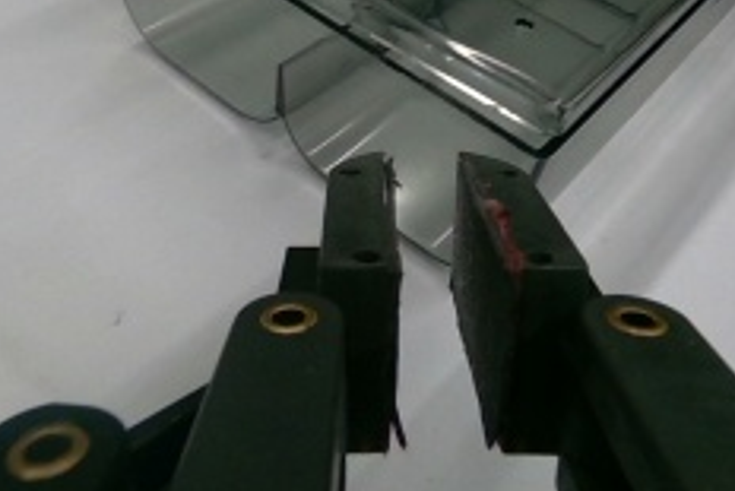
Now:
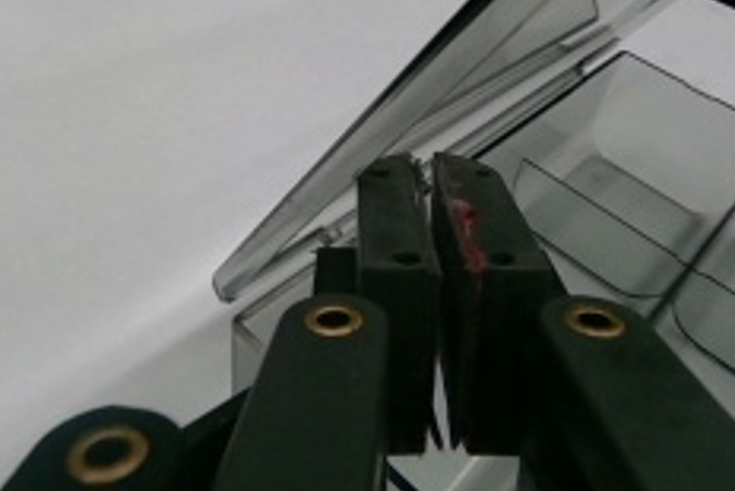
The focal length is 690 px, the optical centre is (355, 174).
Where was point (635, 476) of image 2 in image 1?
on the gripper
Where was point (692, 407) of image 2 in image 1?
on the gripper
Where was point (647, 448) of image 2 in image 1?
on the gripper
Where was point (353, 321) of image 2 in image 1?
on the gripper
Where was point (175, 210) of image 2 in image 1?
out of view
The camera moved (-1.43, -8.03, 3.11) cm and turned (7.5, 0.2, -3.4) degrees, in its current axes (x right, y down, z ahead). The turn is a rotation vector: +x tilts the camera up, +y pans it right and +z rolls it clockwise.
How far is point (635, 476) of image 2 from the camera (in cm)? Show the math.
Same point in image 1: it moves with the camera, so can't triangulate
Estimated depth ≈ 5.2 cm
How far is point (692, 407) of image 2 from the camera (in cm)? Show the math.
Same point in image 1: it moves with the camera, so can't triangulate
Estimated depth ≈ 5.9 cm
